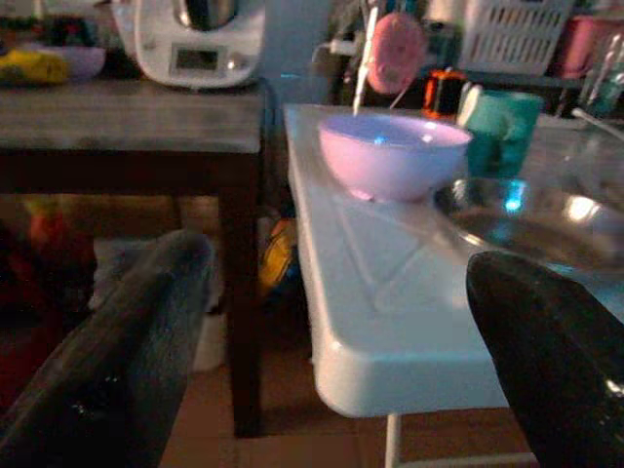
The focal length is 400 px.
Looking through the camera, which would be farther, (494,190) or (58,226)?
(58,226)

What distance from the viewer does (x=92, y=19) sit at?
3.303ft

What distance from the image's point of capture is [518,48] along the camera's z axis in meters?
0.875

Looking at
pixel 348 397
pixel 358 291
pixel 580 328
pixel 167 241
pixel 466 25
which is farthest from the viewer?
pixel 466 25

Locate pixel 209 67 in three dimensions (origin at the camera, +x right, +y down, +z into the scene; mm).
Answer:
(-229, -357, 857)

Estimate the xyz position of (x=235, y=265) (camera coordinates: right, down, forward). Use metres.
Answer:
(-0.135, 0.057, 0.676)

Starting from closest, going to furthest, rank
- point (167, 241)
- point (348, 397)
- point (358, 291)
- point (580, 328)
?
point (580, 328)
point (167, 241)
point (348, 397)
point (358, 291)

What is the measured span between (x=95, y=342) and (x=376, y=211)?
31.3 cm

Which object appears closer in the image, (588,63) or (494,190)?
(494,190)

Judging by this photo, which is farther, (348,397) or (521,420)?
(348,397)

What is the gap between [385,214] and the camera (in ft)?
1.154

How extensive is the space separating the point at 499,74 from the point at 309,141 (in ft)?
1.880

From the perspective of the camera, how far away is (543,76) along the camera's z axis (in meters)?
0.916

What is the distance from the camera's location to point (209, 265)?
9.7cm

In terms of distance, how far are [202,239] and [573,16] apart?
107.8 cm

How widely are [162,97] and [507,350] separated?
84.7 cm

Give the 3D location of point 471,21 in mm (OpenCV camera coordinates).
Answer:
(332, -445, 832)

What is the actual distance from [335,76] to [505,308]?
3.738 ft

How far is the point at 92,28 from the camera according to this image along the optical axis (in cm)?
101.8

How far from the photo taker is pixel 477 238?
0.257 metres

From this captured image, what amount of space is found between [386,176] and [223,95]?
2.014 feet

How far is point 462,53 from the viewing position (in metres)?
0.861

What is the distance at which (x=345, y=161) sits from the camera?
350 mm
